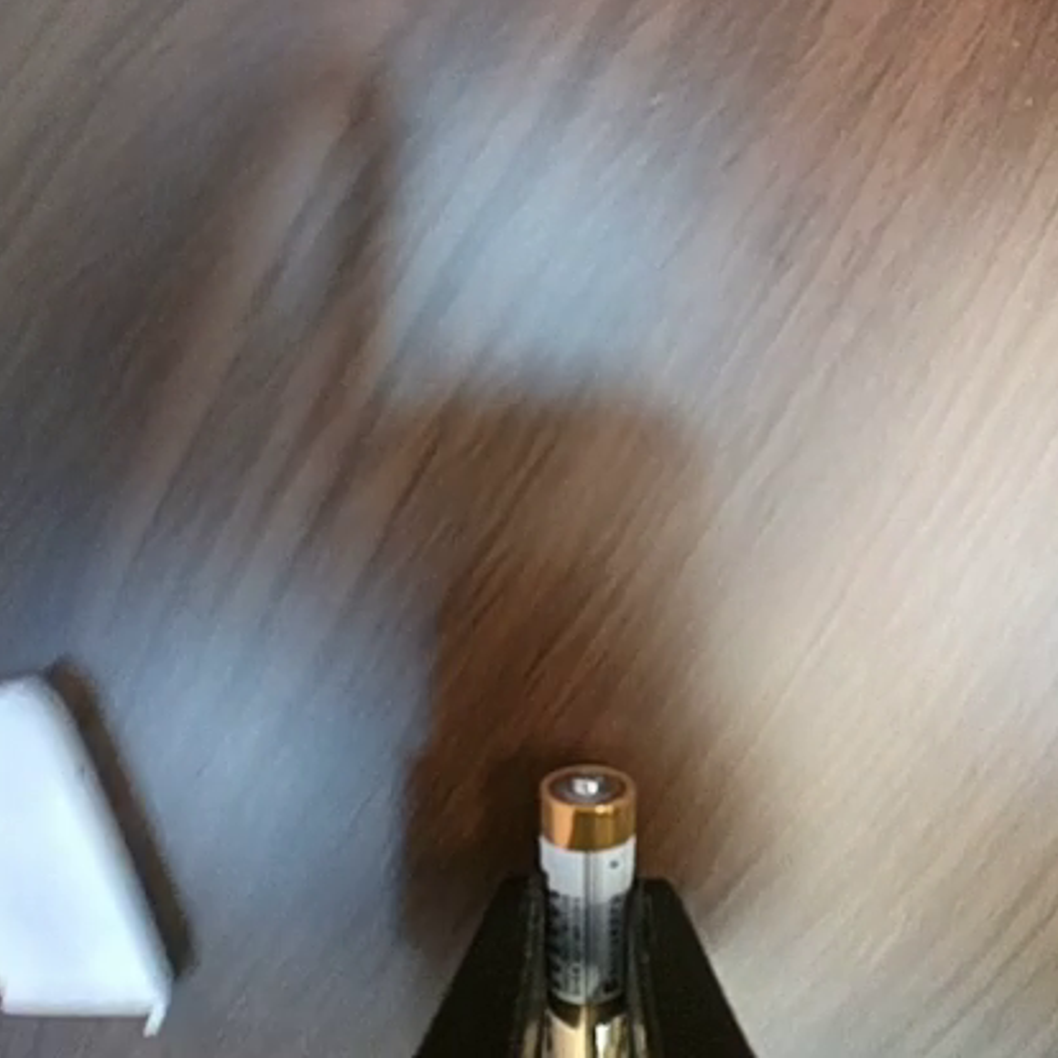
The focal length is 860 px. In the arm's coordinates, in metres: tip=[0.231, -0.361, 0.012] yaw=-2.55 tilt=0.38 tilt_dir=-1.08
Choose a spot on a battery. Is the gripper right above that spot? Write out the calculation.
Battery: pixel (586, 852)
Going straight down, the gripper lands at: (586, 915)
Error right in the image ≈ -0.001 m
Error up in the image ≈ 0.014 m
Image right, in the arm's axes = (cos(yaw), sin(yaw)) = (cos(-2.55), sin(-2.55)) = (-0.830, -0.558)
Image up, in the arm's axes = (-sin(yaw), cos(yaw)) = (0.558, -0.830)
Move = error right · image right + error up · image up = -0.001 · (-0.830, -0.558) + 0.014 · (0.558, -0.830) = (0.009, -0.011) m
New position = tip + move = (0.231, -0.361) + (0.009, -0.011) = (0.240, -0.372) m
Length of the move = √(0.009² + (-0.011)²) = 0.014 m
Lined up (within 0.02 m)? 0.014 < 0.02, so yes
